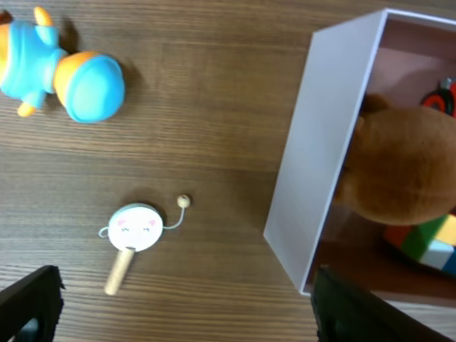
**Question:** With a left-right mirroring error, which side of the gripper would the plush show up on in the camera image, right or left?
**Answer:** left

**Question:** If the wrist turned the camera toward the plush, would it be turning left or right?
**Answer:** right

**Question:** Someone who gets it wrong says the two-by-two puzzle cube located at (445, 242) is on which side of the gripper in the camera view, right or left?
**Answer:** left

**Question:** Suppose the left side of the image were blacked out. Would the two-by-two puzzle cube located at (445, 242) be hidden?
**Answer:** no

